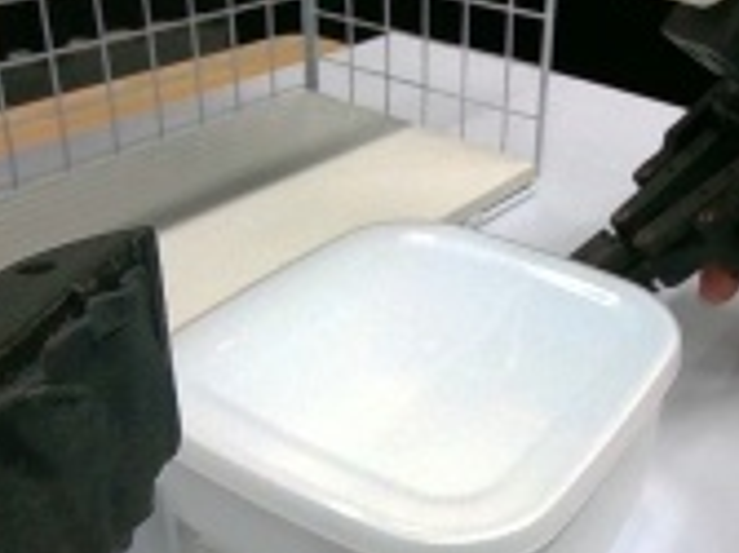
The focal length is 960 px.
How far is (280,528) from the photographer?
0.220 meters

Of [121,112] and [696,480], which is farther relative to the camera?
[121,112]

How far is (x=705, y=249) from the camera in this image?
290 mm

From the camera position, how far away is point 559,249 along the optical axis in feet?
1.405

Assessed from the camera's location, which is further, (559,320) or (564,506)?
(559,320)

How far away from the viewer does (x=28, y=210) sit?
0.434 metres

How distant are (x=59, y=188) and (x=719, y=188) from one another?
0.293 metres

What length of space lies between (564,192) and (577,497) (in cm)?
28.9

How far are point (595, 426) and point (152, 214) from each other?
0.259 metres

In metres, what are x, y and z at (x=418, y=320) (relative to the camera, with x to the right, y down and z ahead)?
(0.014, 0.012, 0.264)

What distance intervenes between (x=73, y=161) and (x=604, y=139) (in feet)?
0.923

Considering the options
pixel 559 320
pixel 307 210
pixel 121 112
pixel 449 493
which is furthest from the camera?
pixel 121 112

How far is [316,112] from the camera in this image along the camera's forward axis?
534mm

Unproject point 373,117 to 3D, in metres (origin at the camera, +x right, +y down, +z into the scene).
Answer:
(0.004, -0.087, 0.531)

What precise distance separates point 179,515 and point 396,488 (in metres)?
0.063

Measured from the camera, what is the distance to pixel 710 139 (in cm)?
31.1

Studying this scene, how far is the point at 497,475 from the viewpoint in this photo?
0.211 metres

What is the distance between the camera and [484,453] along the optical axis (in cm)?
21.9

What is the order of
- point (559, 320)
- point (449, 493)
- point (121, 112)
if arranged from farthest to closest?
point (121, 112)
point (559, 320)
point (449, 493)

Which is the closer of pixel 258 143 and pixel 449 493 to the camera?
pixel 449 493

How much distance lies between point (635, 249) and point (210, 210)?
20.2 cm

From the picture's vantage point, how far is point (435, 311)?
268 mm

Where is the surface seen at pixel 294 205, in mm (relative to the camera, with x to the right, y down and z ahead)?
(-31, -31, 436)
